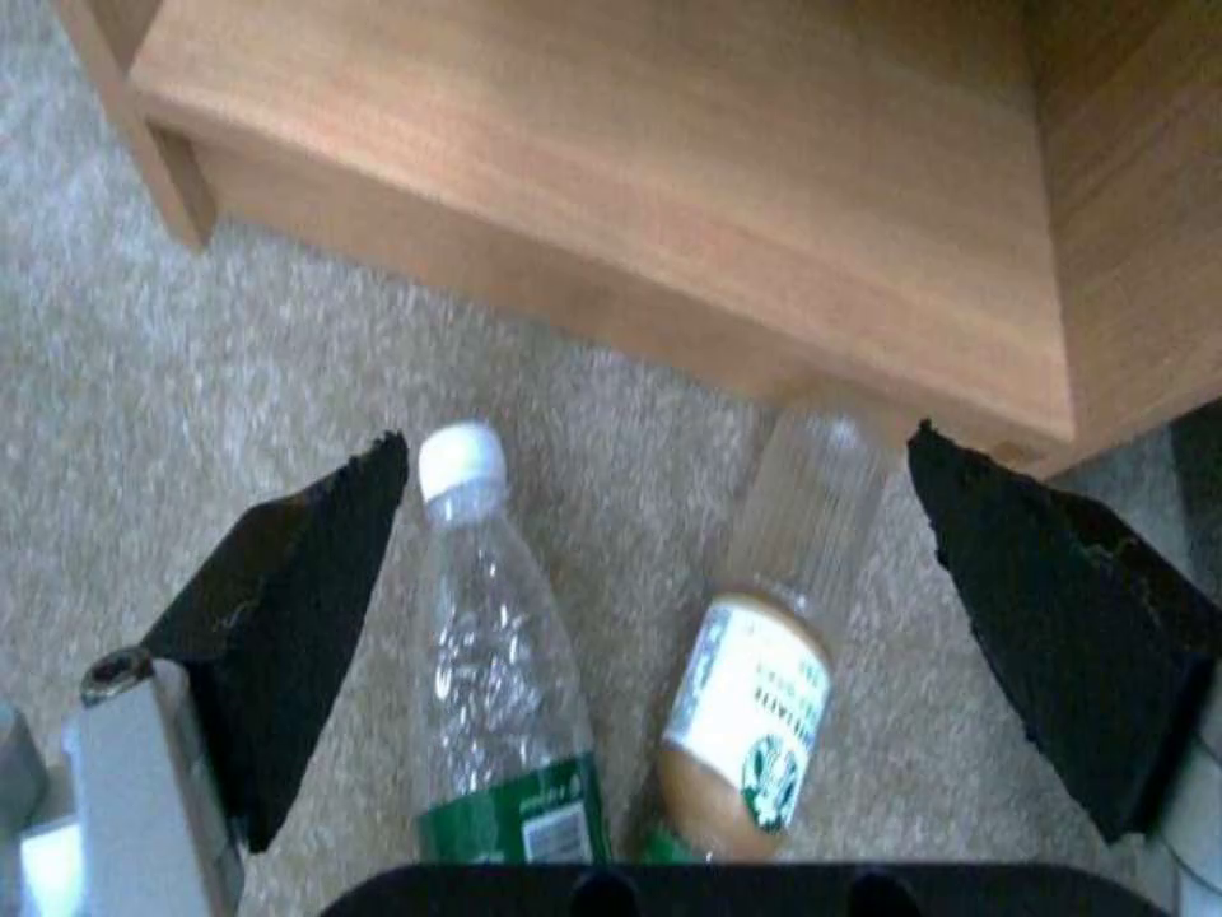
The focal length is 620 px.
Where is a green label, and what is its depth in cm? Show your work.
Position in the image: (541, 817)
Endpoints: (419, 838), (601, 807)
Size in the image = √((601 − 419)² + (838 − 807)²) = 185 px
Actual size ≈ 5.8 cm
Distance = focal length × actual size / size in the image = 620 × 5.8 / 185 = 19.4 cm
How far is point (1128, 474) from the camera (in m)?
0.354
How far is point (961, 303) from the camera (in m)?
0.272
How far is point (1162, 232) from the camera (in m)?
0.242
